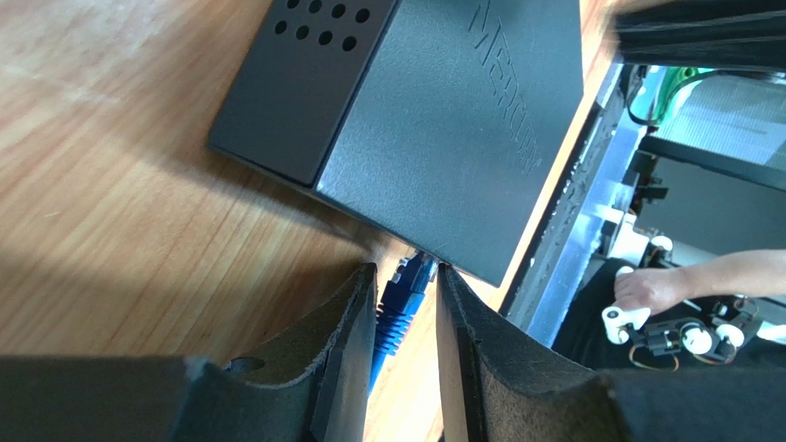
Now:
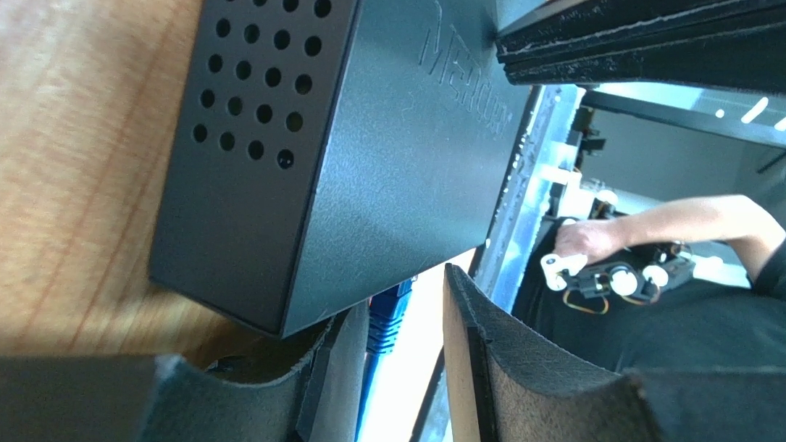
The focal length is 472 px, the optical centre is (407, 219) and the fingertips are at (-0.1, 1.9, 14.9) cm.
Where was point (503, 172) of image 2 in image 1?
[547, 197]
